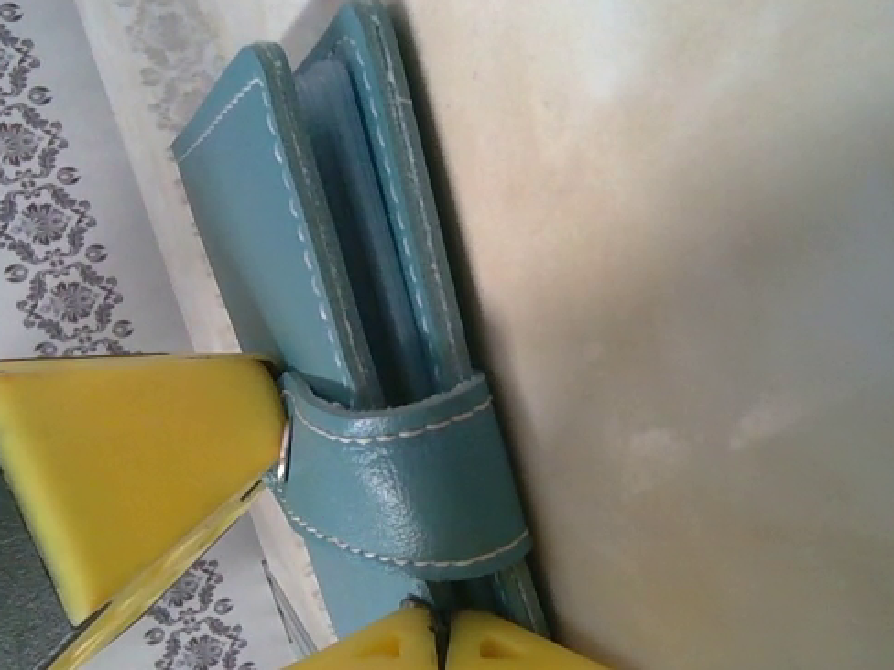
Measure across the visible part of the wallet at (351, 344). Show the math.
Real span ≈ 6.6 cm
Endpoints: (270, 44), (420, 599)
Span in pixels = √((420 - 270)² + (599 - 44)²) = 575 px
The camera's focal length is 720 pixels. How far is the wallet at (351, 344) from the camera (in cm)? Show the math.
Depth = focal length · real span / span in pixels = 720 · 6.6 / 575 = 8.3 cm
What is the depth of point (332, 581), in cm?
11.7
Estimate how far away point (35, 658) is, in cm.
9.2
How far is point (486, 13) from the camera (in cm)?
6.1
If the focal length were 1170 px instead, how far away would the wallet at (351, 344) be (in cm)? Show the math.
Depth = focal length · real span / span in pixels = 1170 · 6.6 / 575 = 13.4 cm
